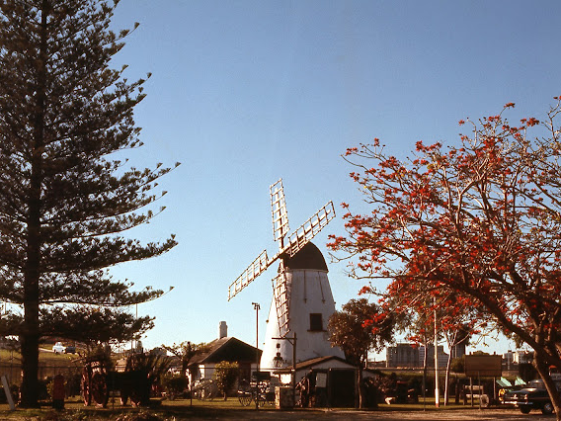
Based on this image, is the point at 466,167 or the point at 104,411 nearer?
the point at 466,167

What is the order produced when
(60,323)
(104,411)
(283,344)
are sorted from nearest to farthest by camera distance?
(104,411) < (60,323) < (283,344)

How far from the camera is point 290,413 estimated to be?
101 feet

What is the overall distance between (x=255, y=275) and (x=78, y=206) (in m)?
21.5

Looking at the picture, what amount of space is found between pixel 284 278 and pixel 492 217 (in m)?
35.2

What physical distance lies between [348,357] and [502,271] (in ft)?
119

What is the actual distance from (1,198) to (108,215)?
15.6 feet

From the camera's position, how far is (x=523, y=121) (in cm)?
1692

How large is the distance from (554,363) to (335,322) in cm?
2396

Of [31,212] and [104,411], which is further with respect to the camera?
[31,212]

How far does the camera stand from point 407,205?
17.1 metres

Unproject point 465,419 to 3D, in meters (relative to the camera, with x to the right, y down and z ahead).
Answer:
(6.83, 7.70, 27.50)

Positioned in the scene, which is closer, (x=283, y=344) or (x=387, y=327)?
(x=387, y=327)

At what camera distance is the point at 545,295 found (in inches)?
673

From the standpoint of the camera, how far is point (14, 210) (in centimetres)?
3361

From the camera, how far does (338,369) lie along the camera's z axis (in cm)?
4109

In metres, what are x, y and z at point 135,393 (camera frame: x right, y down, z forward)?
(-5.95, 7.54, 30.85)

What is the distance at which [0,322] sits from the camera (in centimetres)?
3131

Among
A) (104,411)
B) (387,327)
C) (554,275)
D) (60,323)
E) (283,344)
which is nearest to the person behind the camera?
(554,275)

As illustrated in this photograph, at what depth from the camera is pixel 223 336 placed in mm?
71945

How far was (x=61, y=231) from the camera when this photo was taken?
3393 centimetres

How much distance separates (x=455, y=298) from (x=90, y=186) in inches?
816

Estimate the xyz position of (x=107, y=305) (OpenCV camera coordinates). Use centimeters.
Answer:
(-801, 441, 3469)
